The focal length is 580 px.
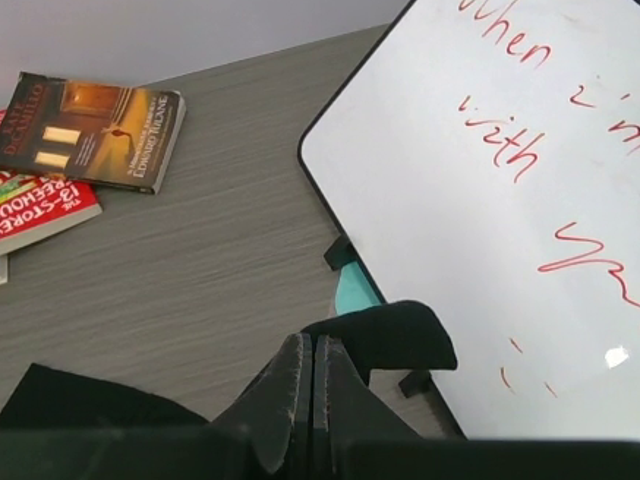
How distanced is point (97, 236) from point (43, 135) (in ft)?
0.455

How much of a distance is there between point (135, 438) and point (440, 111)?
48.9 centimetres

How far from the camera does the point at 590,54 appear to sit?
1.365ft

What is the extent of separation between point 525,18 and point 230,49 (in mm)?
381

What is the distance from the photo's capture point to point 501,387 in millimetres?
421

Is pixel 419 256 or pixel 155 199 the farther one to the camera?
pixel 155 199

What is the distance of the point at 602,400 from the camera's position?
0.372 metres

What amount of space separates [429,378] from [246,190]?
0.940 ft

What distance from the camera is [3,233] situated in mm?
598

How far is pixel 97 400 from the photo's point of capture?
0.522 metres

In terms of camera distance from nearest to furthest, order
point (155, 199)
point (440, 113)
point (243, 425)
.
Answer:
point (243, 425)
point (440, 113)
point (155, 199)

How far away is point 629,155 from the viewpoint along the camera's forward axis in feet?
1.270

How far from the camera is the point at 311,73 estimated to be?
0.704 m

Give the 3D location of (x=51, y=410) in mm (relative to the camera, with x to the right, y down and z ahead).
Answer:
(-249, 159, 522)

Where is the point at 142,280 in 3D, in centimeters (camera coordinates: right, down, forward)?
(-18.1, 4.2, 58.6)

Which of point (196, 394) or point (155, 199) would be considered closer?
point (196, 394)

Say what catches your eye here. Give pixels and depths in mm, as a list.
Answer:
- whiteboard (558,195): 415 mm

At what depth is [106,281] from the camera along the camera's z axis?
1.939ft
